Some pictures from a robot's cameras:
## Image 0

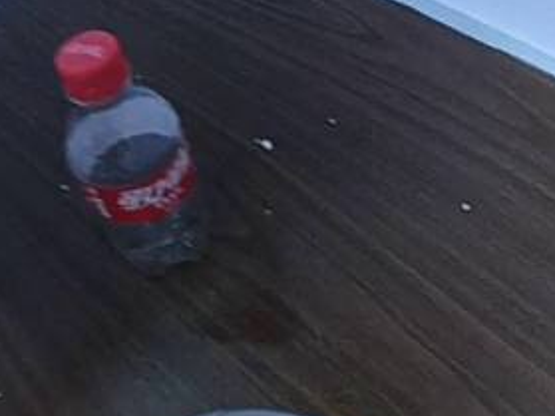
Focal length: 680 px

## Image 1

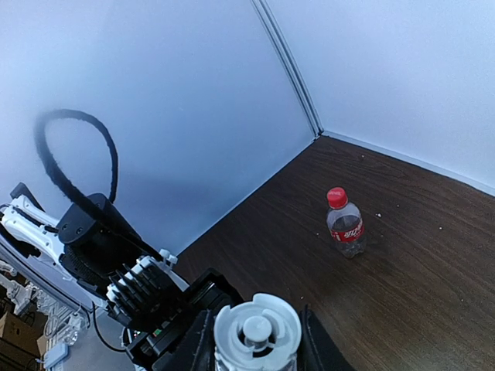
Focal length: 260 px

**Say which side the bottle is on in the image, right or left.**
right

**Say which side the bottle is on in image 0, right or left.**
left

